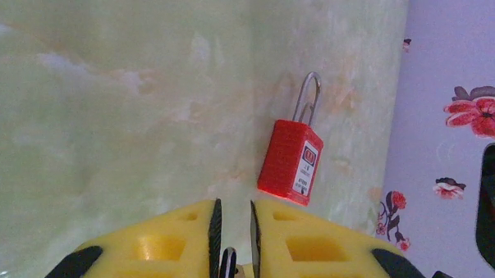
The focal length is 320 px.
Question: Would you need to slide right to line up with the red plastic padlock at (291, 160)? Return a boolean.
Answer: True

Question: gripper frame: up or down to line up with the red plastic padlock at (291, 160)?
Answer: Move down.

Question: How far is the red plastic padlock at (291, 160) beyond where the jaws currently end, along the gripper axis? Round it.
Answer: The red plastic padlock at (291, 160): 8cm.

